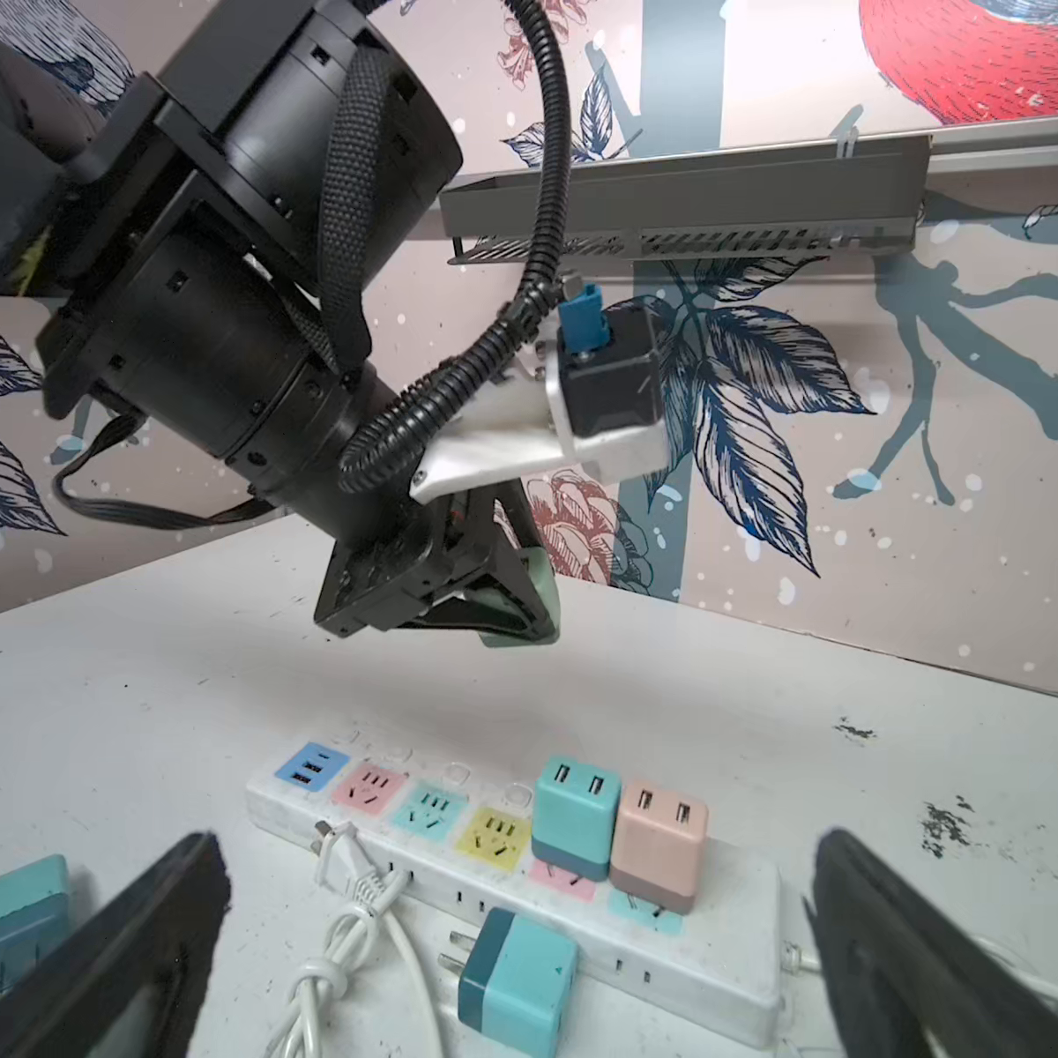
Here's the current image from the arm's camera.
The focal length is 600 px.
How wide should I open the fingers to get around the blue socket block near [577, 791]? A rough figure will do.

40 millimetres

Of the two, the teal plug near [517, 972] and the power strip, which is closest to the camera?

The teal plug

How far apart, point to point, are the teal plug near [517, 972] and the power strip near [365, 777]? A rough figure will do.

144 millimetres

